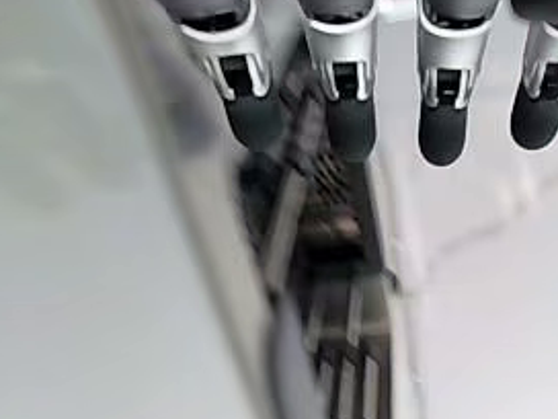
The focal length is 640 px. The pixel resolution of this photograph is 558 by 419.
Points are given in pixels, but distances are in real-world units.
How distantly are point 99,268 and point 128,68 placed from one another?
43 millimetres

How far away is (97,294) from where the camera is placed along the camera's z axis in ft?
0.474

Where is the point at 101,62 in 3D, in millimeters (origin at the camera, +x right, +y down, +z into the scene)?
(-28, -24, 120)

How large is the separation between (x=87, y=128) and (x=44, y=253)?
1.16 inches

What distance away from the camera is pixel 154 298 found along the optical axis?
5.64 inches

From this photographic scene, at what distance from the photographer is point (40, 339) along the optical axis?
0.152 m

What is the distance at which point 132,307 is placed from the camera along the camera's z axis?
0.145 metres

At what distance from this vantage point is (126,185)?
0.131 metres

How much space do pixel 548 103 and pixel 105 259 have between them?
0.342ft

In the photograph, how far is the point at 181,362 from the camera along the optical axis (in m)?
0.150

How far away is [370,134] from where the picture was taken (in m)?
0.162

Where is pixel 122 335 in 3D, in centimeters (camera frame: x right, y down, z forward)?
(-3.3, 2.8, 15.0)

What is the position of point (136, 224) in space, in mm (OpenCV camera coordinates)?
(-26, 3, 135)

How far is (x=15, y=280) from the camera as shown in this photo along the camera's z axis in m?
0.145

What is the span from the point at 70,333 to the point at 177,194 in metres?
0.043

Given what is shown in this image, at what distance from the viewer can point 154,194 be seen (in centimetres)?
13.1

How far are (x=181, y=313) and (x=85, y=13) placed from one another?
0.060m
